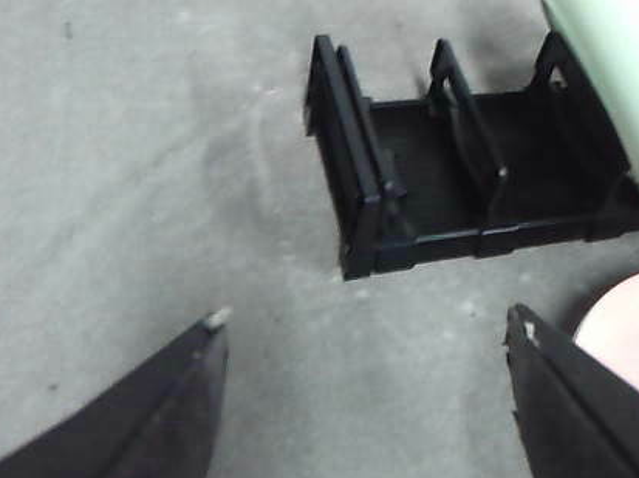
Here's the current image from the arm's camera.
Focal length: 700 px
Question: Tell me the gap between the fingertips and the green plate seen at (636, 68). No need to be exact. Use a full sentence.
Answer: The Euclidean distance from the gripper fingertips to the green plate seen at (636, 68) is 25 centimetres.

